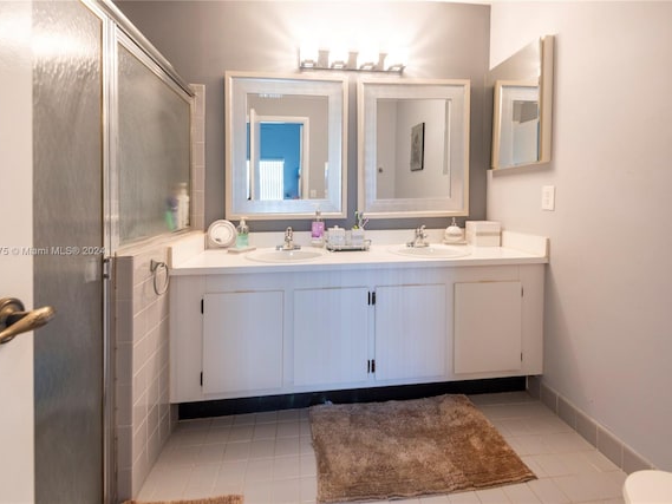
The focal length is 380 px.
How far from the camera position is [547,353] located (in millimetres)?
1975

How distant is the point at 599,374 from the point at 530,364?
0.38m

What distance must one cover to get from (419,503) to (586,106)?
1.73m

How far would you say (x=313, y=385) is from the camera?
1815 millimetres

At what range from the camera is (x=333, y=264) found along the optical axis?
1775 millimetres

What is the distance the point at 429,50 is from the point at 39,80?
2102mm

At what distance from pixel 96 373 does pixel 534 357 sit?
6.41 feet

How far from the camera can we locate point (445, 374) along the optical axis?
6.32 ft

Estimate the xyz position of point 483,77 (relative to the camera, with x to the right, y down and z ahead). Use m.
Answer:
(0.92, -1.09, 2.41)

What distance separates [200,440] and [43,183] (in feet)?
4.28

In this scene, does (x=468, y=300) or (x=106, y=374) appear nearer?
(x=106, y=374)

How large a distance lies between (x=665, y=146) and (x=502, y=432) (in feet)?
4.35

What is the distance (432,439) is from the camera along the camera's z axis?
1.70 meters

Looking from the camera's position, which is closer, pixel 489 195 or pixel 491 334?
pixel 491 334

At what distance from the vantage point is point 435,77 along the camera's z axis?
2.37 meters

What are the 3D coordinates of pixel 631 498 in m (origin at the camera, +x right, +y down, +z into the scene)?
(0.69, 0.58, 0.90)

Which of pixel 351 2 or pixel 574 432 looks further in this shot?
pixel 351 2

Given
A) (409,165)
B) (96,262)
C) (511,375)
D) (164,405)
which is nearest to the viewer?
(96,262)

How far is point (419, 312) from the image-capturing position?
6.17 ft

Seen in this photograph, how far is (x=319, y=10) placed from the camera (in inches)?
87.9

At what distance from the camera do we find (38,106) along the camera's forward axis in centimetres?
89

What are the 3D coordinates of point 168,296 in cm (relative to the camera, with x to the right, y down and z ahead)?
(-74, 20, 168)

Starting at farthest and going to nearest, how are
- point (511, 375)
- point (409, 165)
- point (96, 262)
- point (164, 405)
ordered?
point (409, 165), point (511, 375), point (164, 405), point (96, 262)
